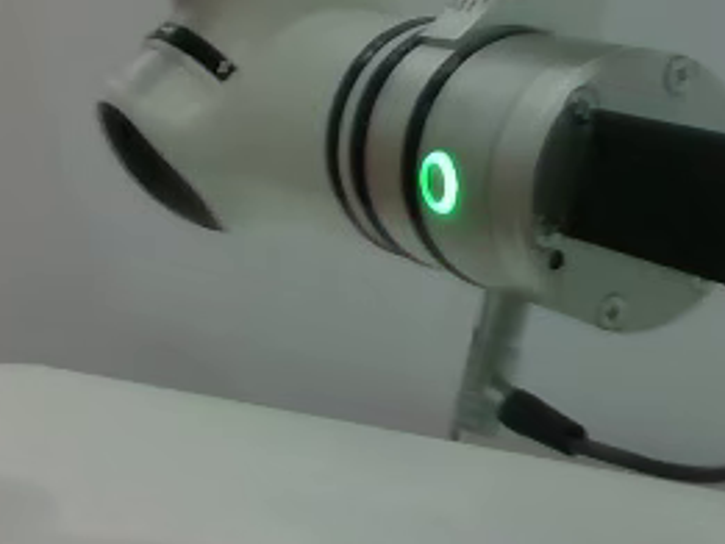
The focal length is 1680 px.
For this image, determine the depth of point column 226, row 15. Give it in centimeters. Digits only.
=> 39
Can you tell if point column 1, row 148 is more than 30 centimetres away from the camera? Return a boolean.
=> true
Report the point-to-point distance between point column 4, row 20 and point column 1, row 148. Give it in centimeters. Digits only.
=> 6
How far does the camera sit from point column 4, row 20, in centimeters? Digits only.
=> 73
